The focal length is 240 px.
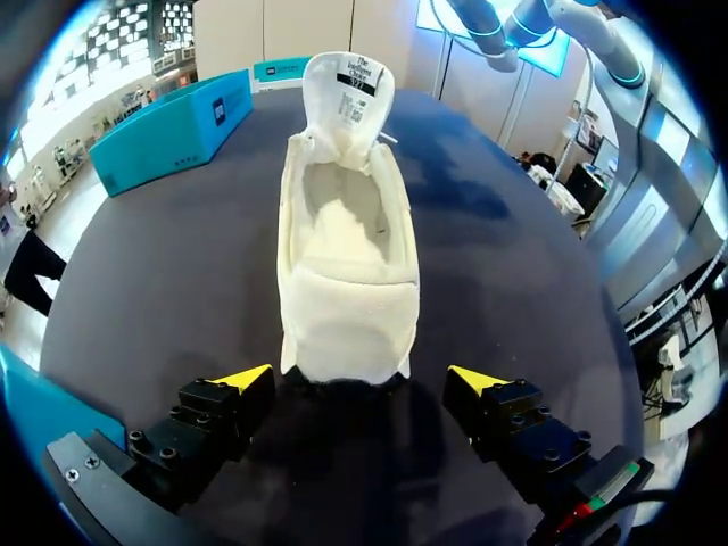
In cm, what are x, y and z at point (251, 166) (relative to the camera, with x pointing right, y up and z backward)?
(-17.0, 17.4, -31.7)

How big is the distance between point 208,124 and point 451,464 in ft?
1.830

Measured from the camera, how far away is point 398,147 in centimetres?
37.6

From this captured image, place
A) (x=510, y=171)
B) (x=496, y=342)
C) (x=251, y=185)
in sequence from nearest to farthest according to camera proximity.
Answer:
1. (x=496, y=342)
2. (x=251, y=185)
3. (x=510, y=171)

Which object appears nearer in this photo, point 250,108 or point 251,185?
point 251,185

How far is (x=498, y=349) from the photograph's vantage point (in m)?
0.181

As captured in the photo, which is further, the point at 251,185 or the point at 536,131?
the point at 536,131

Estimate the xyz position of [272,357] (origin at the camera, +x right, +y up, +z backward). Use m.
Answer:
(-0.068, -0.060, -0.167)

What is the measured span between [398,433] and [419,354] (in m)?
0.064

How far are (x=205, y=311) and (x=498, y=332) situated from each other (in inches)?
10.49

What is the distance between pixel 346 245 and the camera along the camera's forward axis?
8.31 inches

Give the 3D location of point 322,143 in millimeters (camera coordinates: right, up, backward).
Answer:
(-32, 111, -174)

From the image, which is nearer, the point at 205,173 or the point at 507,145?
the point at 205,173

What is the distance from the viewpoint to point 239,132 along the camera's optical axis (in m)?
0.409

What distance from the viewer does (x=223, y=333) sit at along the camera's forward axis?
173 mm

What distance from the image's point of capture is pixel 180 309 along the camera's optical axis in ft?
0.587

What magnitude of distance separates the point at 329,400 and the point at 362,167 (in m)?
0.173

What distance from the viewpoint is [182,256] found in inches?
8.40

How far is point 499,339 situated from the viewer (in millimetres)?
186

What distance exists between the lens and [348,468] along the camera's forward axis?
0.126 metres

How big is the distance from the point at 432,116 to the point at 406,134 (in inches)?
8.45

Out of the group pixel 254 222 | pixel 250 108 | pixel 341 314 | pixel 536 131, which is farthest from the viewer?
pixel 536 131
